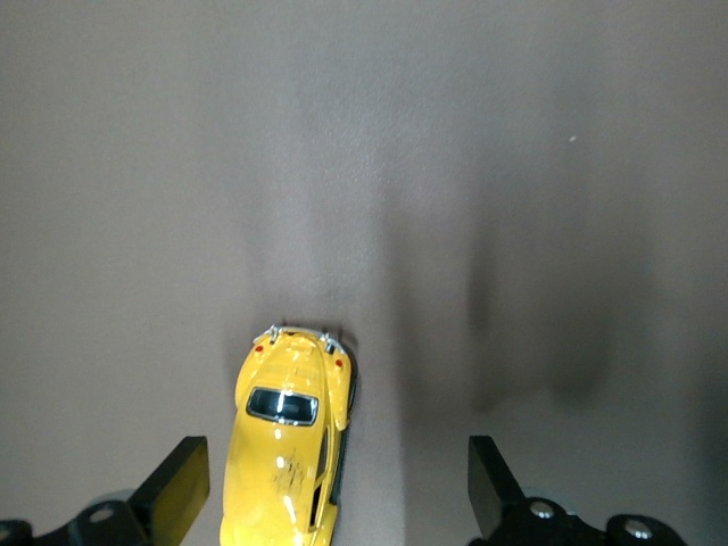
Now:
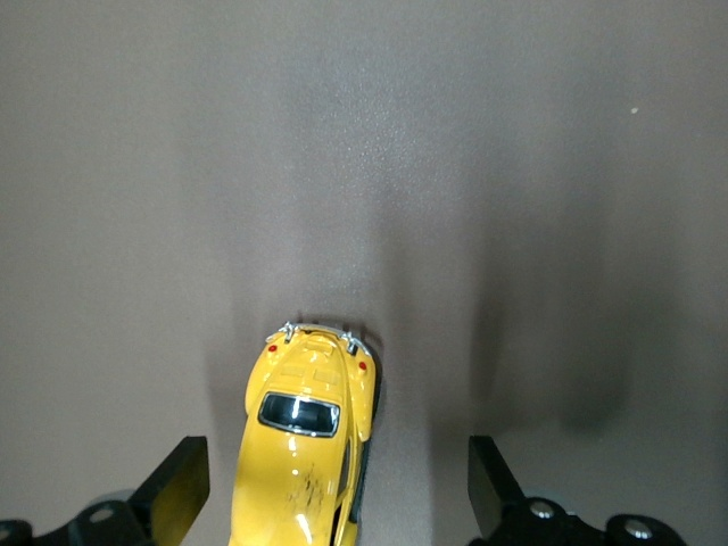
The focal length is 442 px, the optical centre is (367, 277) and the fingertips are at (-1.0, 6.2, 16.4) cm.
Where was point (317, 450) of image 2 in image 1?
[298, 437]
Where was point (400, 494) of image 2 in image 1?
[376, 477]
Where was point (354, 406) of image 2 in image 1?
[331, 399]
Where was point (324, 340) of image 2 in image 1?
[305, 341]
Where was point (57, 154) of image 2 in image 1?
[66, 156]
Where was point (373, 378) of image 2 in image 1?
[349, 373]
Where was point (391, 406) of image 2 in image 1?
[367, 398]
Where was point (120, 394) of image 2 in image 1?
[122, 391]
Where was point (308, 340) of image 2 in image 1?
[291, 341]
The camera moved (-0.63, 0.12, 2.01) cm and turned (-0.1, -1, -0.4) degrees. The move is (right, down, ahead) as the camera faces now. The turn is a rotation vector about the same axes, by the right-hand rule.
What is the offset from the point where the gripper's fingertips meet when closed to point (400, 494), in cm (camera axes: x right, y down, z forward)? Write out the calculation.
Same point in image 1: (376, 477)
Lens distortion: small
With the camera's turn undone = (376, 477) rotated by (0.1, 1, 0.4) degrees = (382, 476)
Shift in x = 382 − 400 = -18 px
Pixels from centre = 382 − 367 = 15 px
Depth = (focal length × move right − pixels from centre × move ahead) ÷ shift = (442 × (-0.63) − 15 × 2.01) ÷ (-18) = (-278.46 − 30.15) ÷ (-18) = -308.61 ÷ (-18) = 17.1 cm
Right of the camera = (x − centre x) × depth ÷ focal length = (400 − 367) × 17.1 ÷ 442 = 1.3 cm
Down from the camera = (y − centre y) × depth ÷ focal length = (494 − 277) × 17.1 ÷ 442 = 8.4 cm
Offset = (right, down, depth) − fingertips = (1.3, 8.4, 17.1) − (-1.0, 6.2, 16.4) = (2.3, 2.2, 0.7) cm
Between the fingers? no
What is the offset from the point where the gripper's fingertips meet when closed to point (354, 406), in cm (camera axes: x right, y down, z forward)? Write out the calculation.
Same point in image 1: (331, 399)
Lens distortion: small
With the camera's turn undone = (331, 399) rotated by (0.1, 1, 0.4) degrees = (338, 398)
Shift in x = 338 − 354 = -16 px
Pixels from centre = 338 − 367 = -29 px
Depth = (focal length × move right − pixels from centre × move ahead) ÷ shift = (442 × (-0.63) − (-29) × 2.01) ÷ (-16) = (-278.46 − (-58.29)) ÷ (-16) = -220.17 ÷ (-16) = 13.8 cm
Right of the camera = (x − centre x) × depth ÷ focal length = (354 − 367) × 13.8 ÷ 442 = -0.4 cm
Down from the camera = (y − centre y) × depth ÷ focal length = (406 − 277) × 13.8 ÷ 442 = 4.0 cm
Offset = (right, down, depth) − fingertips = (-0.4, 4.0, 13.8) − (-1.0, 6.2, 16.4) = (0.6, -2.2, -2.6) cm
Between the fingers? no
